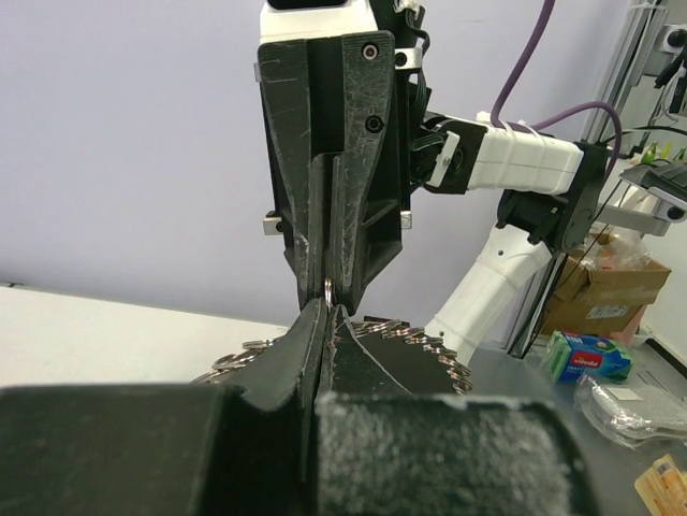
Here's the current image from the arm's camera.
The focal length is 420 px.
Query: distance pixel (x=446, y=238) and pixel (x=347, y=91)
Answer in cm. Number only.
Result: 63
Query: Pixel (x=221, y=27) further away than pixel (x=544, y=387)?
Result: Nope.
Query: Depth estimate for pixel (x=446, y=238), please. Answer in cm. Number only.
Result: 78
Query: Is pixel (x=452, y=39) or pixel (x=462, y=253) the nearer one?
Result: pixel (x=452, y=39)
